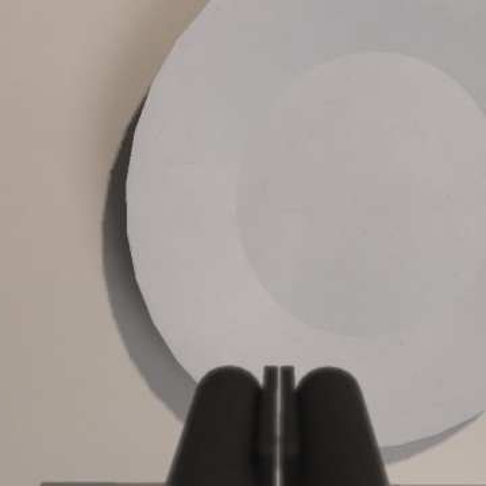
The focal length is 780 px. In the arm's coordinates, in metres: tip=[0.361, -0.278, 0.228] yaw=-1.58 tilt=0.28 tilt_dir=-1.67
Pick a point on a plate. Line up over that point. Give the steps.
Plate: pixel (371, 196)
Where the gripper would land: (142, 214)
Offset right in the image: about 0.123 m
Offset up in the image: about 0.005 m
Image right, in the arm's axes = (cos(yaw), sin(yaw)) = (cos(-1.58), sin(-1.58)) = (-0.009, -1.000)
Image up, in the arm's axes = (-sin(yaw), cos(yaw)) = (1.000, -0.009)
Move = offset right * image right + offset up * image up = 0.123 * (-0.009, -1.000) + 0.005 * (1.000, -0.009) = (0.004, -0.123) m
New position = tip + move = (0.361, -0.278) + (0.004, -0.123) = (0.365, -0.401) m
Distance to move = sqrt(0.004^2 + (-0.123)^2) = 0.123 m
Lined up before moving (within 0.02 m)? 0.123 >= 0.02, so no
